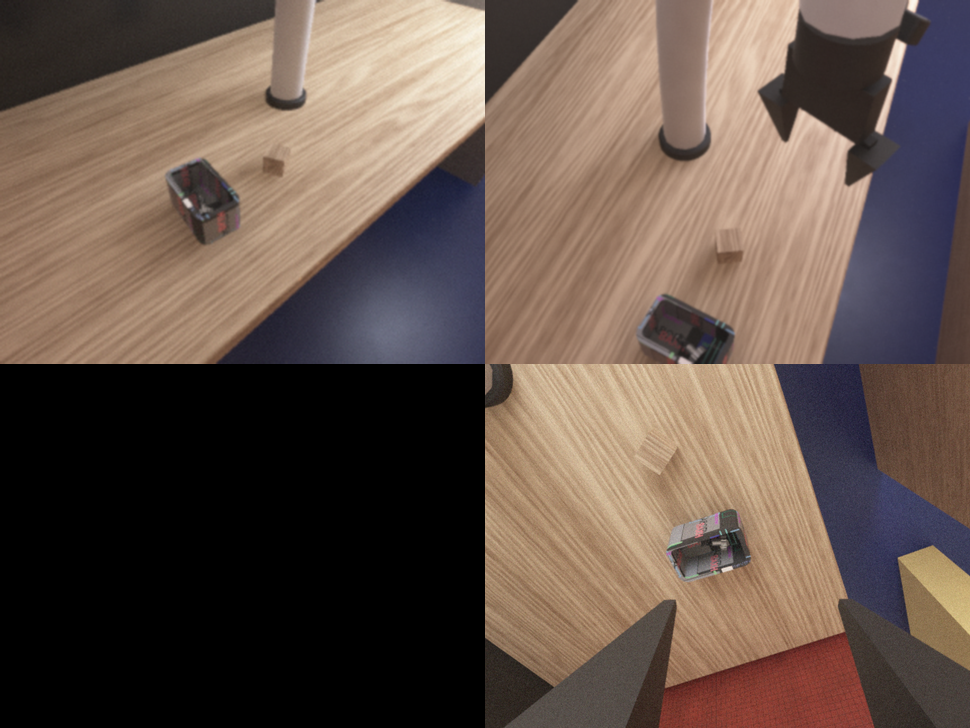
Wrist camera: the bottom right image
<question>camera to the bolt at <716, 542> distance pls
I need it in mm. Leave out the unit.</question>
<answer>444</answer>
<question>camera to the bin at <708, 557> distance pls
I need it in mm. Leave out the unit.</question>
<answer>464</answer>
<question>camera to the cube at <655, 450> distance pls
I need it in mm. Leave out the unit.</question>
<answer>353</answer>
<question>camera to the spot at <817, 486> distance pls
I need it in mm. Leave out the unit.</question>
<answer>1092</answer>
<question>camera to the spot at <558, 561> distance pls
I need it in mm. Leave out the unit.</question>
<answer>480</answer>
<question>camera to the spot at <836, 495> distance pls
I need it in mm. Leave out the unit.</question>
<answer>1116</answer>
